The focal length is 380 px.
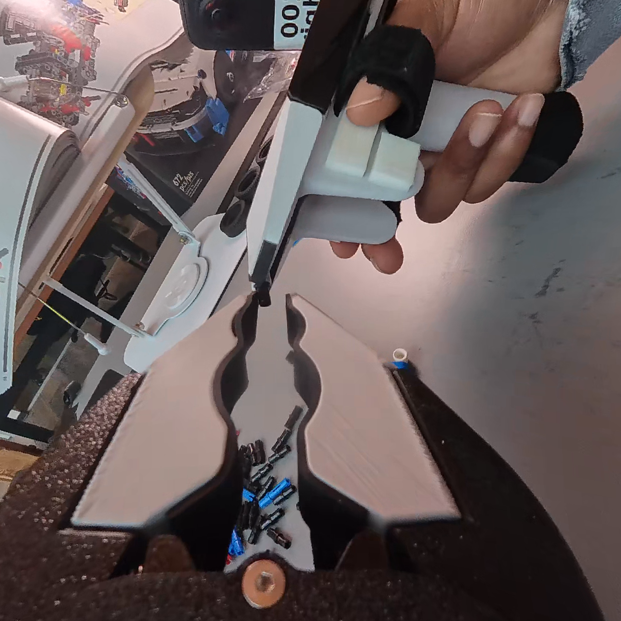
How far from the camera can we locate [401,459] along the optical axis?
0.241 feet

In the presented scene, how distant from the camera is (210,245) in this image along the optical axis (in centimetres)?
47.6

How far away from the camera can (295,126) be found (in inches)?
5.59

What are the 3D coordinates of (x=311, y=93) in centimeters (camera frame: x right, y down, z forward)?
(-0.1, -7.7, 14.4)

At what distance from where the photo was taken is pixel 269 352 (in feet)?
0.985

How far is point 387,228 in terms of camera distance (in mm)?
186

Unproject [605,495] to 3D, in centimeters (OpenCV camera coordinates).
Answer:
(10.3, 6.6, 13.9)

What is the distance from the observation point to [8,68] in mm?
317

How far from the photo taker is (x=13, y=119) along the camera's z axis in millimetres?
277

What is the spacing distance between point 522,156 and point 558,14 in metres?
0.061

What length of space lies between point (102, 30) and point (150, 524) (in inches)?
18.00

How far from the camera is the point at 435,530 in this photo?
62 millimetres

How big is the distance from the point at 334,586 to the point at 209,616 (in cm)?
1.7

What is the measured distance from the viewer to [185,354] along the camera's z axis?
0.099 meters

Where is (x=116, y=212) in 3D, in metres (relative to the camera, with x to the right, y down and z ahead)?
(-1.209, -0.595, 2.333)
